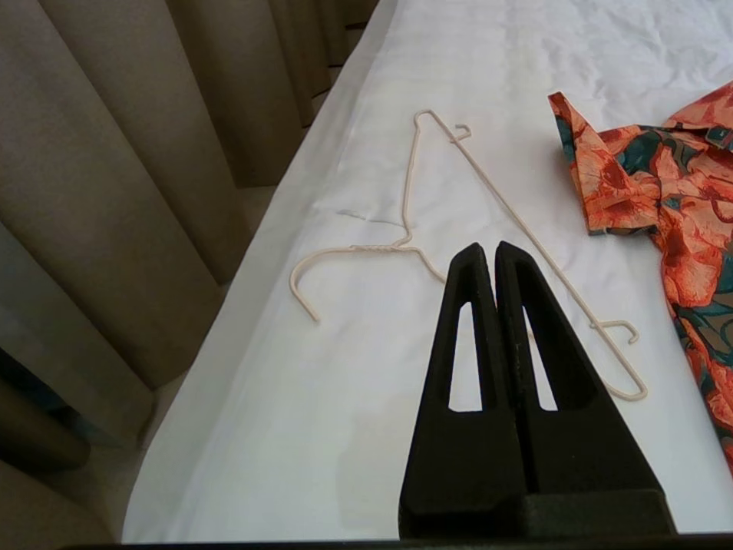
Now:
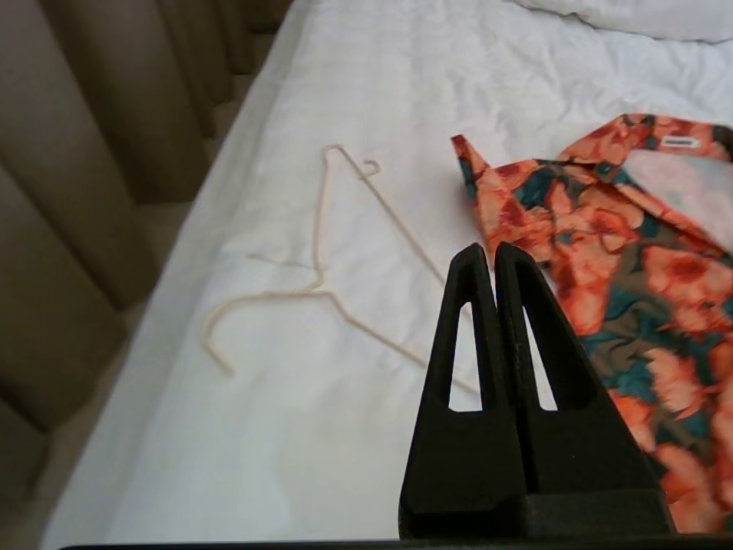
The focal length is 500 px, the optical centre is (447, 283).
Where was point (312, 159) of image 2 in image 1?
[403, 123]
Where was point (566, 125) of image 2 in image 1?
[672, 92]
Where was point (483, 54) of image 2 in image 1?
[580, 25]
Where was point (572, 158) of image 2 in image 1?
[680, 124]
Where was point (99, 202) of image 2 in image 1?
[206, 180]
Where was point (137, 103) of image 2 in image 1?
[242, 90]
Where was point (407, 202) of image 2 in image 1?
[499, 166]
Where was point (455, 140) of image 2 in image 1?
[552, 98]
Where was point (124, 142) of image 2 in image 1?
[230, 128]
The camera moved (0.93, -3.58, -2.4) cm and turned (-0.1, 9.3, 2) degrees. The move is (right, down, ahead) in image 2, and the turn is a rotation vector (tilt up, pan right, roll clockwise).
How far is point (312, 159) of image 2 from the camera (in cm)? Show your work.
Same point in image 1: (403, 123)
Lens distortion: small
Without the rotation = (403, 123) rotated by (0.1, -9.3, -2) degrees = (313, 120)
Parallax in y = 120 − 159 = -39 px
Pixels from centre = 120 − 283 = -163 px
Depth = (focal length × move down − pixels from centre × move ahead) / parallax = (500 × (-3.58) − (-163) × (-2.4)) / (-39) = (-1790 − 391.2) / (-39) = -2181.2 / (-39) = 55.9 cm
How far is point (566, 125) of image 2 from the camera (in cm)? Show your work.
Same point in image 1: (672, 92)
Lens distortion: small
Without the rotation = (672, 92) rotated by (0.1, -9.3, -2) degrees = (574, 96)
Parallax in y = 96 − 125 = -29 px
Pixels from centre = 96 − 283 = -187 px
Depth = (focal length × move down − pixels from centre × move ahead) / parallax = (500 × (-3.58) − (-187) × (-2.4)) / (-29) = (-1790 − 448.8) / (-29) = -2238.8 / (-29) = 77.2 cm
